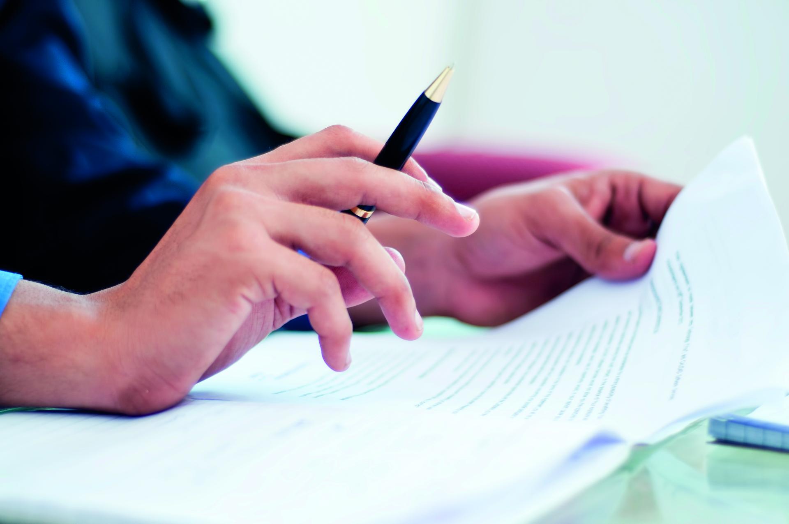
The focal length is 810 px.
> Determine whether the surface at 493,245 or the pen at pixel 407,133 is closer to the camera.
the pen at pixel 407,133
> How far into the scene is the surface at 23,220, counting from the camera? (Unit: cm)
38 cm
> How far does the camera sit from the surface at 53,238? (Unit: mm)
378 mm
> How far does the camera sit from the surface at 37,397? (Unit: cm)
27 cm
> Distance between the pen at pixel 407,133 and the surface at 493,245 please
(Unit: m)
0.15 m
